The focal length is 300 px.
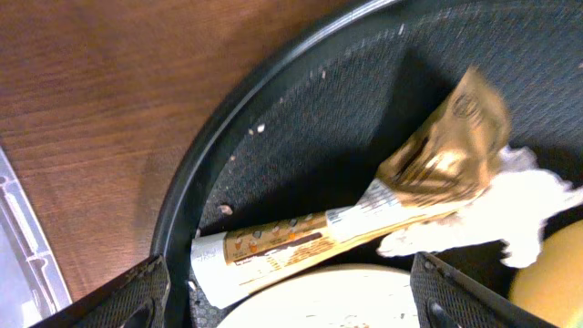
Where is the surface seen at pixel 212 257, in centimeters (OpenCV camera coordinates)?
(-4.1, 4.8, 15.3)

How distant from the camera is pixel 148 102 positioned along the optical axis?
160 millimetres

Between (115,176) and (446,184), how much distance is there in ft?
0.573

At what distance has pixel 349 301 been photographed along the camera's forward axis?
6.32 inches

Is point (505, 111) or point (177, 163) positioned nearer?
point (505, 111)

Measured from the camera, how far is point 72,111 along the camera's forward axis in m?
0.166

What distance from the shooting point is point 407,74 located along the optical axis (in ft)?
0.465

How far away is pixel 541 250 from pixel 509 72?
89 mm

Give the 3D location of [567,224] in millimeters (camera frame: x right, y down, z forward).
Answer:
(138, 30, 147)

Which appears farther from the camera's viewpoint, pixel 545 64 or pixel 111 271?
pixel 111 271

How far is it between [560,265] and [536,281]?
0.50 inches

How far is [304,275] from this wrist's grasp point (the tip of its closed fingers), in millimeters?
67

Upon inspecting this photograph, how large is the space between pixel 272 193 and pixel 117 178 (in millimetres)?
92

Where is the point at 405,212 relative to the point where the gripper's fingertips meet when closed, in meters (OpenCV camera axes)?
(0.049, -0.013, 0.031)

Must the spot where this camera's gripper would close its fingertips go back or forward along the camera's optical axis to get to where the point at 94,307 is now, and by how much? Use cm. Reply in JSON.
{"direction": "back", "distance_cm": 3.3}

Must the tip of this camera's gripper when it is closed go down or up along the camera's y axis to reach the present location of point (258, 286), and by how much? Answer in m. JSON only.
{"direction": "down", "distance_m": 0.030}

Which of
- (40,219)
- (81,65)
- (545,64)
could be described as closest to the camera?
(545,64)

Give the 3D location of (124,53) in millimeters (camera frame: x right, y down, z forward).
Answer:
(-89, -59, 156)

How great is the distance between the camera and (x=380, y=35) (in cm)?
13.7

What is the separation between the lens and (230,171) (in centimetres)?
15.7

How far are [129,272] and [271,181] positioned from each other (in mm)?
89

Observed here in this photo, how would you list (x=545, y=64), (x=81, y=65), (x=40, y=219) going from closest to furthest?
1. (x=545, y=64)
2. (x=81, y=65)
3. (x=40, y=219)

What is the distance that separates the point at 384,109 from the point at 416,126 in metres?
0.018

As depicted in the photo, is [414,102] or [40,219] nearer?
[414,102]

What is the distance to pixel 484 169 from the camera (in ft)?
0.403

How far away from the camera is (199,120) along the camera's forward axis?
6.29 inches

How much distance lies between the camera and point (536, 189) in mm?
128
